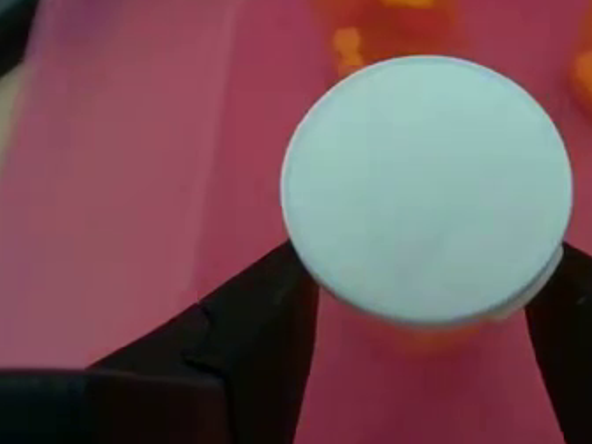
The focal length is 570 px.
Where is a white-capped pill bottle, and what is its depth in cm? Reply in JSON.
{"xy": [429, 189], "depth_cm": 7.6}
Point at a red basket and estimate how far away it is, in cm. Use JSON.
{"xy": [140, 157], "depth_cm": 16.0}
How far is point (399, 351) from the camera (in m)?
0.136
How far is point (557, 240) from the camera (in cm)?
7.3
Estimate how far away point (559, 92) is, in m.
0.160
